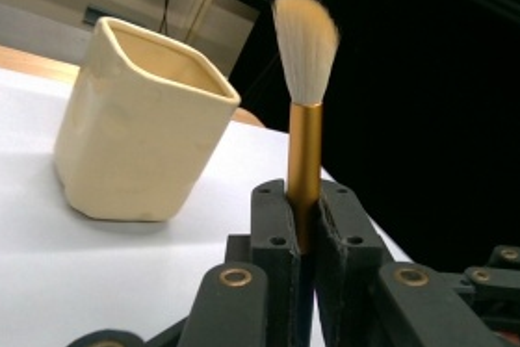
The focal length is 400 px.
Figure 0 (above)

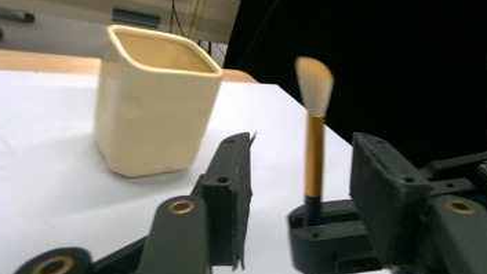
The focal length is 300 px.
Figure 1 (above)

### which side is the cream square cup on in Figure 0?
Left

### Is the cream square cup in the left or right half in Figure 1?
Left

